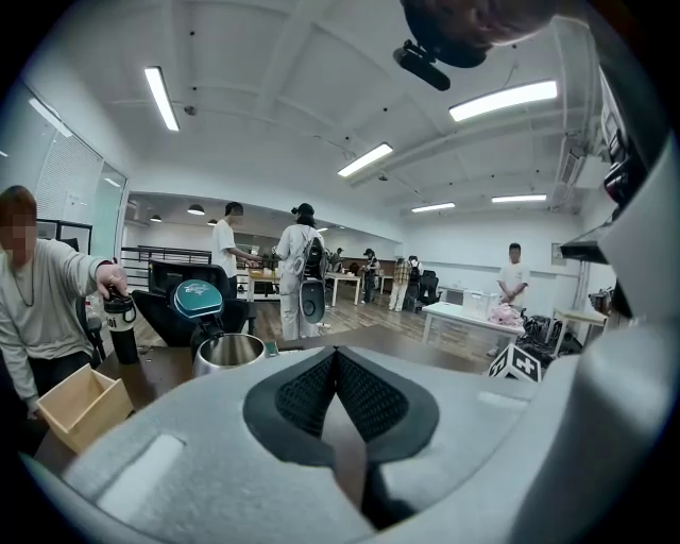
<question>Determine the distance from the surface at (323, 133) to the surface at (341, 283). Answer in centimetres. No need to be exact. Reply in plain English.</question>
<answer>The distance from the surface at (323, 133) to the surface at (341, 283) is 534 centimetres.</answer>
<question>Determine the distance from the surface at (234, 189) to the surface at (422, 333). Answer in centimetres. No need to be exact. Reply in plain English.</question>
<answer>The distance from the surface at (234, 189) to the surface at (422, 333) is 484 centimetres.</answer>
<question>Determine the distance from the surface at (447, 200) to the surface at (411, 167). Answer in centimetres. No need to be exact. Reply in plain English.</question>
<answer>The distance from the surface at (447, 200) to the surface at (411, 167) is 187 centimetres.</answer>
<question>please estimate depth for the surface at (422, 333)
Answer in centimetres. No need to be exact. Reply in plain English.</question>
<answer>The camera sees the surface at (422, 333) at a depth of 270 centimetres.</answer>
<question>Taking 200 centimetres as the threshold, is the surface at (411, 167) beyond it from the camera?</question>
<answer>Yes.</answer>
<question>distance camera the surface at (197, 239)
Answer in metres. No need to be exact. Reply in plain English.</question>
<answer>The surface at (197, 239) lies at roughly 4.38 metres from the camera.</answer>
